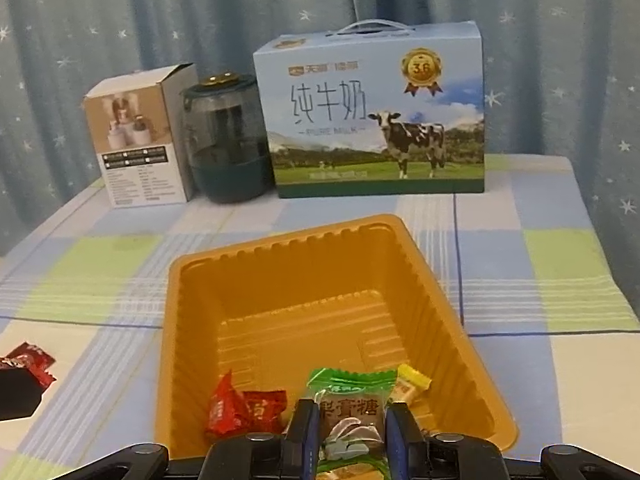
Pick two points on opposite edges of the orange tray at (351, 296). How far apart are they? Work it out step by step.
True span: about 22.1 cm
Opposite edges: (163, 338), (463, 331)
Span in the image = sqrt((463 - 163)^2 + (338 - 331)^2) = 300 px
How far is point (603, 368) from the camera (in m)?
0.386
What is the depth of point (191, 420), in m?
0.341
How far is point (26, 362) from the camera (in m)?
0.450
